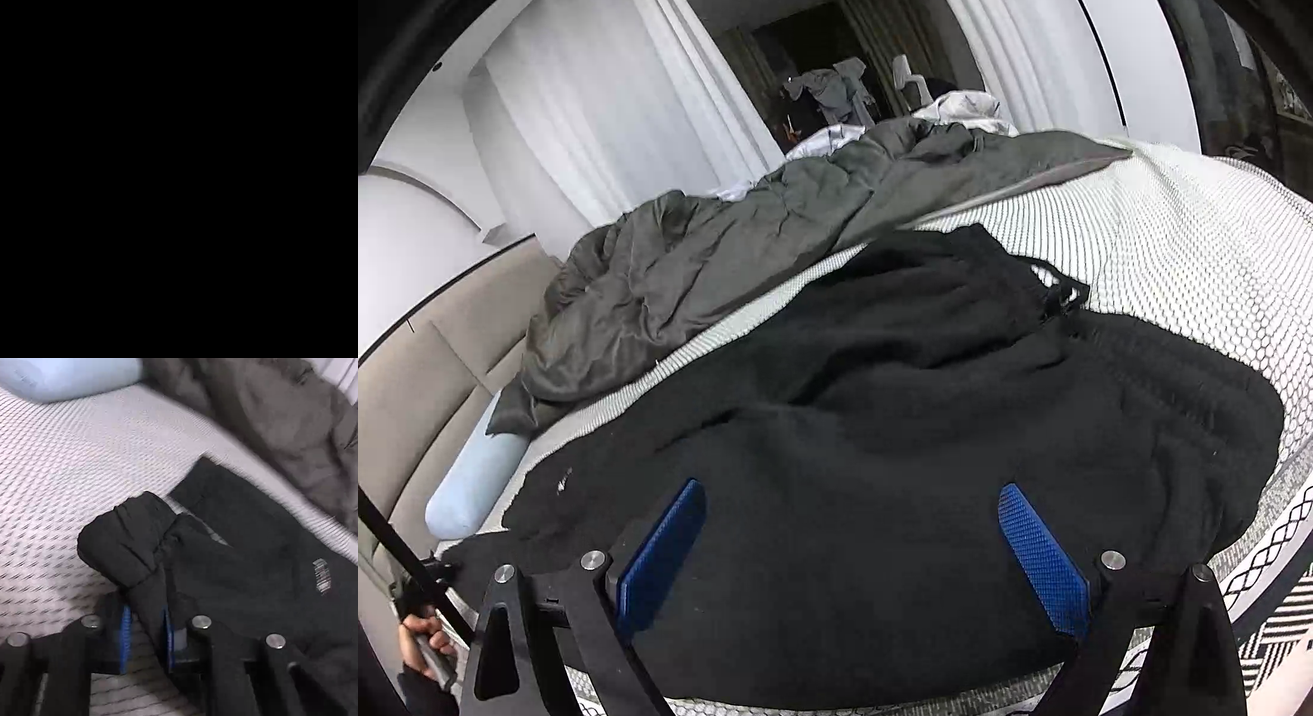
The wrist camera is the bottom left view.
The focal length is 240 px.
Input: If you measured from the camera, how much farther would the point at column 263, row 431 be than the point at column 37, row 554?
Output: 0.338 metres behind.
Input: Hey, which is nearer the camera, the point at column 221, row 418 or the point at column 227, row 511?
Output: That would be the point at column 227, row 511.
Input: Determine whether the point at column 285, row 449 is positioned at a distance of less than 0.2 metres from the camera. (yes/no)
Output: no
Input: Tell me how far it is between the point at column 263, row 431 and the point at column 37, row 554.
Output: Around 0.527 metres, point to point.
